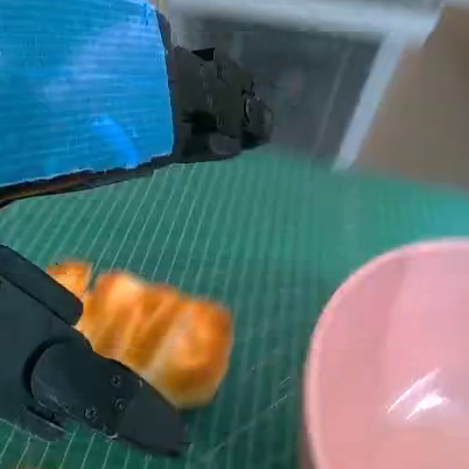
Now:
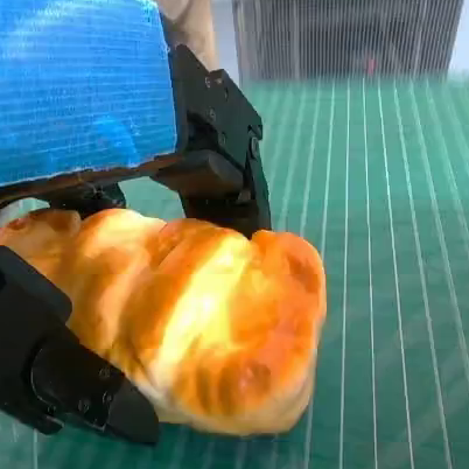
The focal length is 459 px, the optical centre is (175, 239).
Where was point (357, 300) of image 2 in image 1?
[238, 333]
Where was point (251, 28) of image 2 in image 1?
[196, 39]
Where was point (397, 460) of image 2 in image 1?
[242, 436]
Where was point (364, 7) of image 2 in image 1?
[296, 48]
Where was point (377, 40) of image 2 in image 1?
[301, 79]
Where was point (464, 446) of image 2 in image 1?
[280, 431]
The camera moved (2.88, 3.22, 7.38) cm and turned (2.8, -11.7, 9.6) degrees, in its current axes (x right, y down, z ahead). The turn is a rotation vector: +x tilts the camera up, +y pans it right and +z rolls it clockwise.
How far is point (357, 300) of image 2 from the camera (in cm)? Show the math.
Same point in image 1: (238, 333)
Lens distortion: small
Without the rotation = (238, 333) rotated by (-2.8, 11.7, -9.6) degrees = (357, 342)
Parallax in y = 342 - 300 = 42 px
Pixels from centre = 342 - 239 = 103 px
Depth = (focal length * move down - pixels from centre * move ahead) / parallax = (459 * 3.22 - 103 * 7.38) / 42 = (1477.98 - 760.14) / 42 = 717.84 / 42 = 17.1 cm
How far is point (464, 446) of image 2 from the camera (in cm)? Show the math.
Same point in image 1: (280, 431)
Lens distortion: small
Without the rotation = (280, 431) rotated by (-2.8, 11.7, -9.6) degrees = (425, 444)
Parallax in x = 425 - 464 = -39 px
Pixels from centre = 425 - 175 = 250 px
Depth = (focal length * move right - pixels from centre * move ahead) / parallax = (459 * 2.88 - 250 * 7.38) / (-39) = (1321.92 - 1845) / (-39) = -523.08 / (-39) = 13.4 cm
